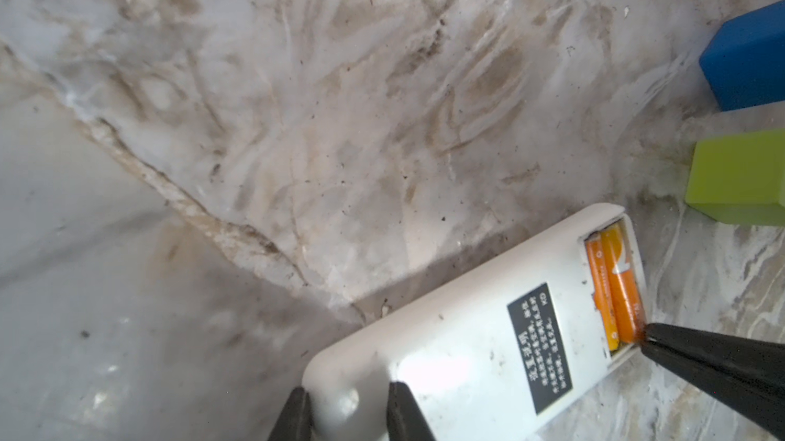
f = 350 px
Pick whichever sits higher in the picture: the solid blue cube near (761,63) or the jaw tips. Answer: the solid blue cube near (761,63)
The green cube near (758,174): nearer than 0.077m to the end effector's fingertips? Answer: no
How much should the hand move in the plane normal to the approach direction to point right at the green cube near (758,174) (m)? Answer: right: 0.167 / up: 0.035
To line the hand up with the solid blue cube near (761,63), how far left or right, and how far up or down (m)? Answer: right: 0.177 / up: 0.071
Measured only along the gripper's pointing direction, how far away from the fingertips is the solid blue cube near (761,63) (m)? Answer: 0.096
